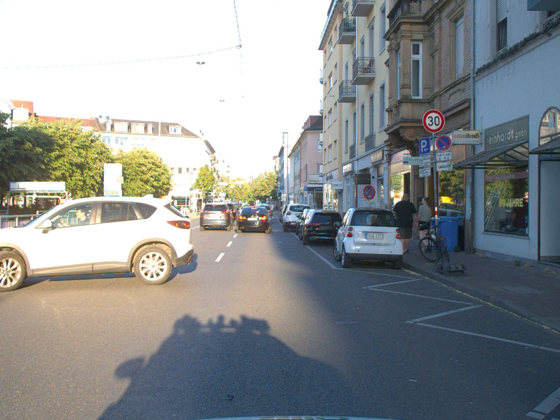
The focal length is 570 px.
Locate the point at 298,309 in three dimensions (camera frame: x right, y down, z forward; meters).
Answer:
(0.28, 1.47, 8.75)

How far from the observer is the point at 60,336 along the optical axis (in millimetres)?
6727

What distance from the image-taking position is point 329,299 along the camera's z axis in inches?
383

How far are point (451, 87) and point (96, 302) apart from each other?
14299 mm

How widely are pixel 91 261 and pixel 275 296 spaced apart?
3596 millimetres

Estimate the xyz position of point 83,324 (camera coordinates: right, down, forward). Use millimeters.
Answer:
(-2598, 1438, 7442)

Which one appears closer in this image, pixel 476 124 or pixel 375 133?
pixel 476 124

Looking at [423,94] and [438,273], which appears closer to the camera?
[438,273]

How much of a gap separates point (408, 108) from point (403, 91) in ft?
2.21

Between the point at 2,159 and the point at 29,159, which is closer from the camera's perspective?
the point at 2,159

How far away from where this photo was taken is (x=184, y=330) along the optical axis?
7058 millimetres

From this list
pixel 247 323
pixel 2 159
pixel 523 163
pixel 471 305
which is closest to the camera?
pixel 247 323

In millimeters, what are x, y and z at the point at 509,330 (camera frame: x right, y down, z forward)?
(3034, 1517, 7531)

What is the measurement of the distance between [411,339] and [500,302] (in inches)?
139

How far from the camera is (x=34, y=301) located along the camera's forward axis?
9433 millimetres

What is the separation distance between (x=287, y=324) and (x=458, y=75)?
572 inches

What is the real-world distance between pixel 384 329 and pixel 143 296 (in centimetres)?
450

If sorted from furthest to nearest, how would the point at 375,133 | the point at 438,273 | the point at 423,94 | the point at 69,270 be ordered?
1. the point at 375,133
2. the point at 423,94
3. the point at 438,273
4. the point at 69,270

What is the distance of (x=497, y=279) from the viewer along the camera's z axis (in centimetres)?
1186

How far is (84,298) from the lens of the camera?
983 cm

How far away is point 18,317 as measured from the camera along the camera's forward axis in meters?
7.95

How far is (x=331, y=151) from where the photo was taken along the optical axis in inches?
1999

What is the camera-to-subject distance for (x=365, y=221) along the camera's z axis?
14847 mm
